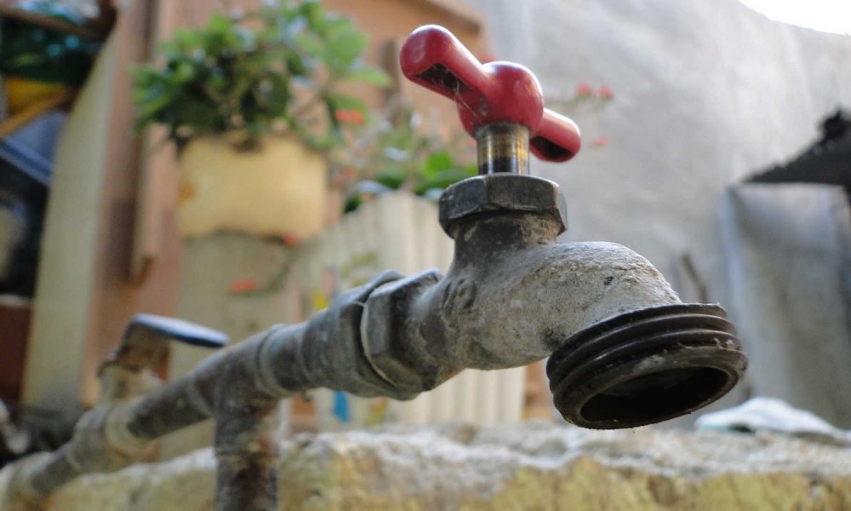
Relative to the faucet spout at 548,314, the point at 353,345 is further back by thirty-five millimetres.
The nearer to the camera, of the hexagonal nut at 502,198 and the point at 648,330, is the point at 648,330.
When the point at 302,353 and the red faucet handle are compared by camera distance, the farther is the point at 302,353.
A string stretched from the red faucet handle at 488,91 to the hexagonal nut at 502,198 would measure nineteen millimetres.
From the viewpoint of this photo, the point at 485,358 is two hundred millimetres away.
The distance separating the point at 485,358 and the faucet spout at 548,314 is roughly eighteen millimetres.
